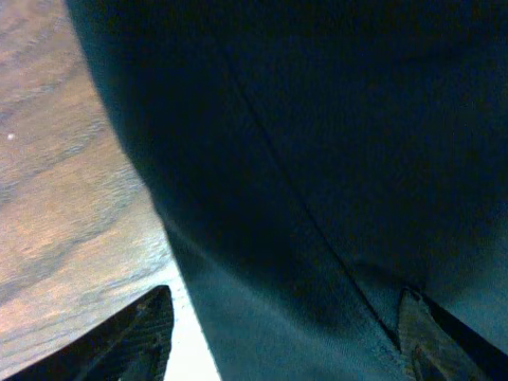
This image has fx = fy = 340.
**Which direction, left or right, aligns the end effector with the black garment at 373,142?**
Right.

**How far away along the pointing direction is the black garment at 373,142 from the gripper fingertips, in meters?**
0.02 meters.

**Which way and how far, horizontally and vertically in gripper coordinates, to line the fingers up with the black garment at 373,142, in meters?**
Right: 0.02 meters, up: 0.04 meters.

